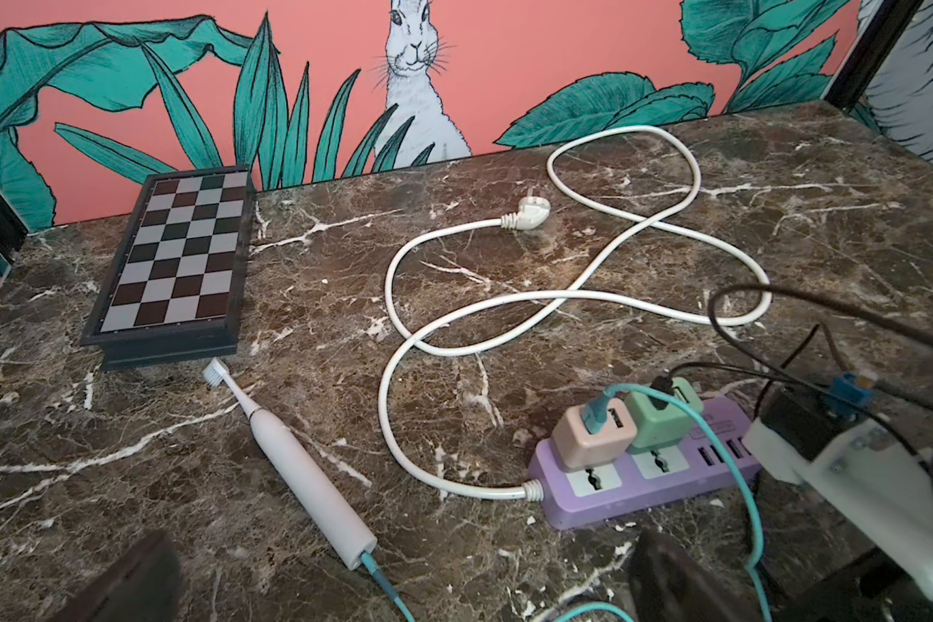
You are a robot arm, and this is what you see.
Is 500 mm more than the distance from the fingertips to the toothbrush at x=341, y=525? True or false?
true

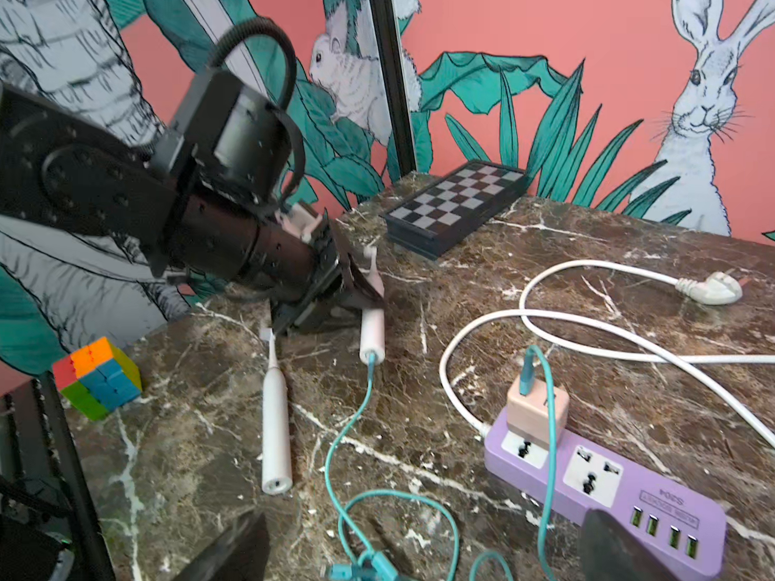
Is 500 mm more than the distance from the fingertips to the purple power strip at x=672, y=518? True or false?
true

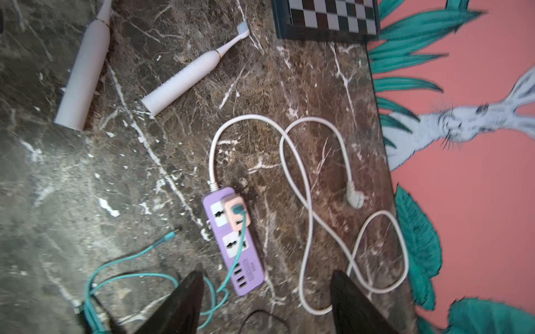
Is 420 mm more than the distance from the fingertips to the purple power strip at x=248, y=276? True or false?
true

